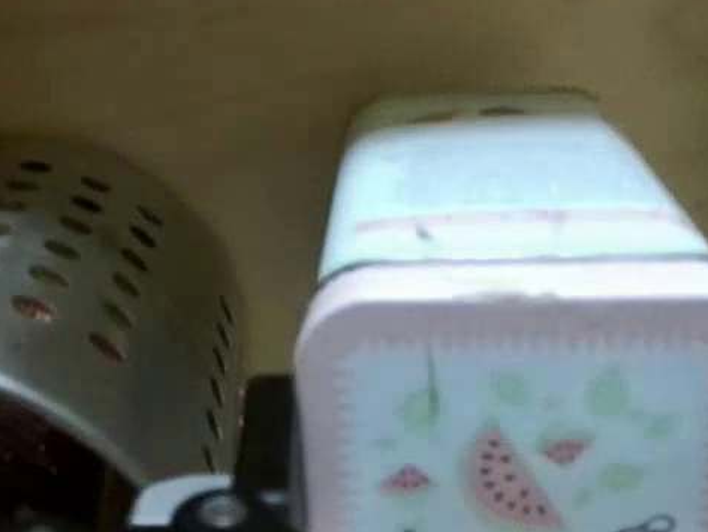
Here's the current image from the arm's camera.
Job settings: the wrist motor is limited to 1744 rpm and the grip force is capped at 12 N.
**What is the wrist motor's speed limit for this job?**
The wrist motor is limited to 1744 rpm.

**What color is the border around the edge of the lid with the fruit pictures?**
The border is pale pink.

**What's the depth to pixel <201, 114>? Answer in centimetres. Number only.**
29.0

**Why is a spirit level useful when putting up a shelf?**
Its bubble shows whether the shelf is horizontal, so it can be adjusted before it is fixed in place.

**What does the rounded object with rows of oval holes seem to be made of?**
It seems to be made of metal.

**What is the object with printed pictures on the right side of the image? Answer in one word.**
Tin

